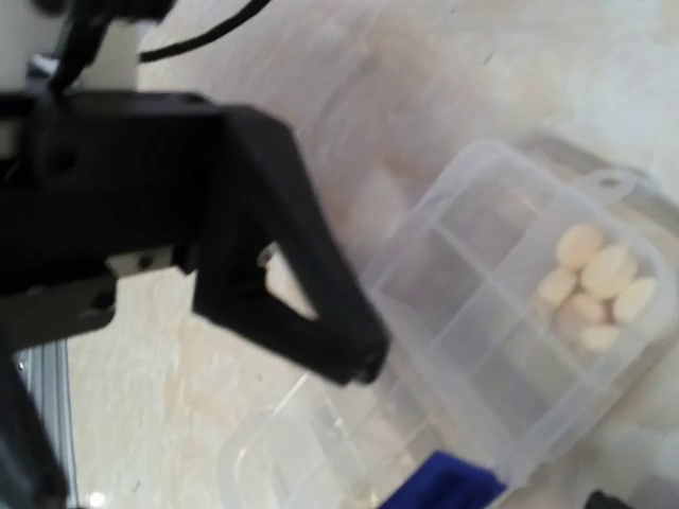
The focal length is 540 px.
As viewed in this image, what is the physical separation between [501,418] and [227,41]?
0.33m

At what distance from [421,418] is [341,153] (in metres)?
0.11

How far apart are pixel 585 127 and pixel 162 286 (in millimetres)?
227

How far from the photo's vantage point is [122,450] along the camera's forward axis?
0.836ft

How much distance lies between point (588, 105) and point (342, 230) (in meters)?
0.09

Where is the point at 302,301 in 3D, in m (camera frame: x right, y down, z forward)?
(-0.011, 0.017, 0.193)

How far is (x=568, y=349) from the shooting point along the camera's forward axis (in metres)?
0.12

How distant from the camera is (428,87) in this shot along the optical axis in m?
0.18

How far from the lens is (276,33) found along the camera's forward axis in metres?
0.31

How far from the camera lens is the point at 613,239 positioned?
11.6 cm

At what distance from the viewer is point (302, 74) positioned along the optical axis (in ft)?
0.85

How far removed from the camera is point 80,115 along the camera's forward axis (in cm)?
11.9

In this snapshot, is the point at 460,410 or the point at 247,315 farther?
the point at 247,315

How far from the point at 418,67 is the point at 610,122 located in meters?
0.09

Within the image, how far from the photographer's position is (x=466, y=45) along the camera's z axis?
179mm

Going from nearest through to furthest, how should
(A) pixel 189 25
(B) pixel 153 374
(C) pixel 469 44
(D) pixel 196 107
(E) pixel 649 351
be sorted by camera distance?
1. (E) pixel 649 351
2. (D) pixel 196 107
3. (C) pixel 469 44
4. (B) pixel 153 374
5. (A) pixel 189 25

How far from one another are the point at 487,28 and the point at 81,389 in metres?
0.32

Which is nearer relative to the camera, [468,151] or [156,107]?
[156,107]

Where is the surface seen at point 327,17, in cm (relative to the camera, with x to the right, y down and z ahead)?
(-0.4, -12.2, 26.5)

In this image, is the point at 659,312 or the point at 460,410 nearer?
the point at 659,312

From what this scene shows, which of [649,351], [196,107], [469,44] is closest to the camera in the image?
[649,351]

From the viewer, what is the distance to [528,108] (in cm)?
14.8

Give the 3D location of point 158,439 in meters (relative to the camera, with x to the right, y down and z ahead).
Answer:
(-0.080, 0.084, 0.232)
